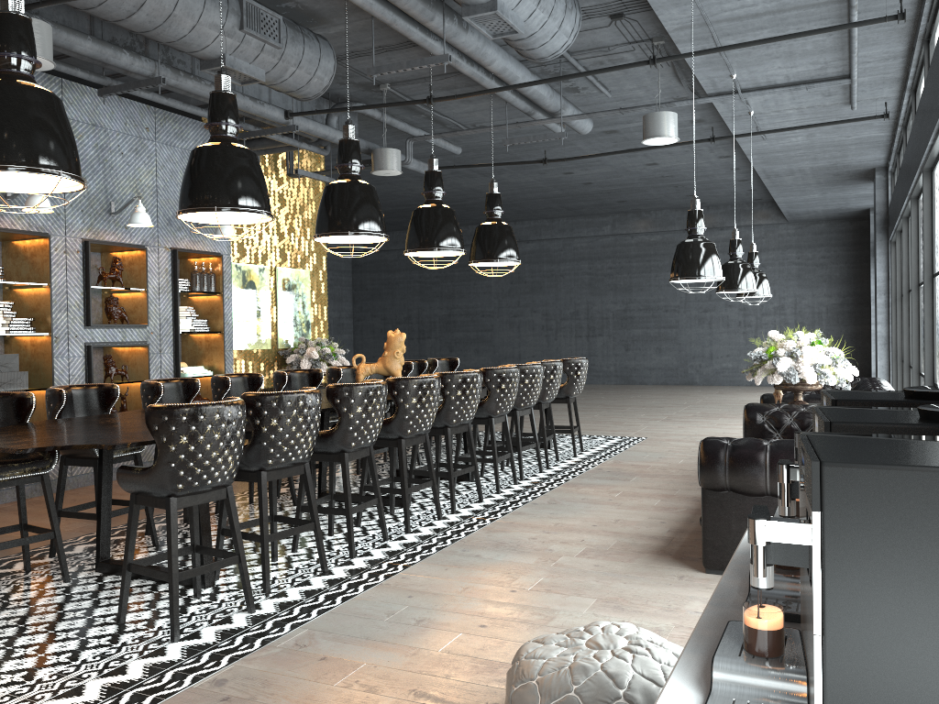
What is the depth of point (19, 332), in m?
7.220
